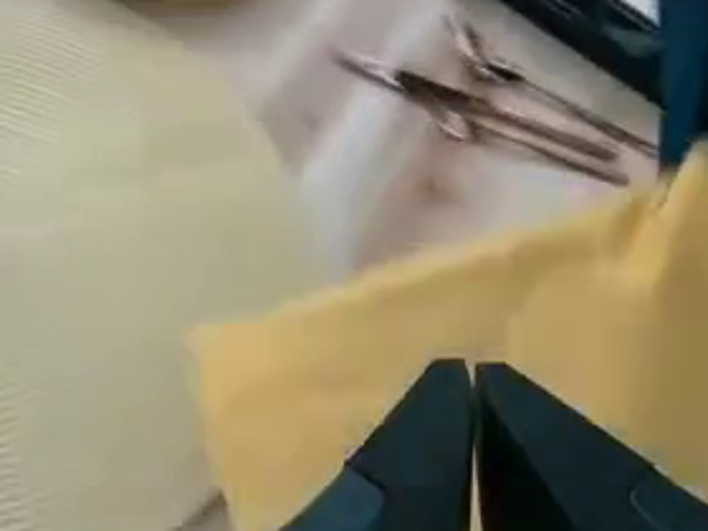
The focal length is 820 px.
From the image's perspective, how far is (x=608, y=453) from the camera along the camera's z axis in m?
0.077

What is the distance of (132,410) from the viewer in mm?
399

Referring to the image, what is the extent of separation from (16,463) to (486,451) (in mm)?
331

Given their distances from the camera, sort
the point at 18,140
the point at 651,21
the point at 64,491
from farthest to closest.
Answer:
the point at 651,21, the point at 18,140, the point at 64,491

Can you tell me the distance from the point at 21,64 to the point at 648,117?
0.469 metres

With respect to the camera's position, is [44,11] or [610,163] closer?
[44,11]

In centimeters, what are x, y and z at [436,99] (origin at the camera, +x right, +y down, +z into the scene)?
(5.9, -11.8, 58.3)

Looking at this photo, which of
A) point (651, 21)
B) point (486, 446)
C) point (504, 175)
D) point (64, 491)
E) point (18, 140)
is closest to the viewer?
point (486, 446)

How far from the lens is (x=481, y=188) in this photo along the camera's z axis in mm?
557

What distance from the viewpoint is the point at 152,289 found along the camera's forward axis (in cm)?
43.5

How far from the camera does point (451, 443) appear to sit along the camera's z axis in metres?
0.079

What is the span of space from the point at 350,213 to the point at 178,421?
0.172 metres

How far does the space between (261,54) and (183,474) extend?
0.287 meters

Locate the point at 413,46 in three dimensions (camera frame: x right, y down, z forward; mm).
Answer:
(45, -162, 603)

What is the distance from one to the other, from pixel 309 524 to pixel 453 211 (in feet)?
1.579

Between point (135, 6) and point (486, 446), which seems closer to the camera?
point (486, 446)

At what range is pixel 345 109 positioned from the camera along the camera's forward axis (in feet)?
1.803

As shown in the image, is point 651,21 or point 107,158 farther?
point 651,21

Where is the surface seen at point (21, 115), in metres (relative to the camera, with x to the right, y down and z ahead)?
(-0.184, -0.083, 0.460)

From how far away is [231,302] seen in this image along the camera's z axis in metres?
0.446

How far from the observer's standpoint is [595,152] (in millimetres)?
615

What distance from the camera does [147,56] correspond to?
0.513 meters

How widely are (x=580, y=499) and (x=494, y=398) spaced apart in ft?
0.085
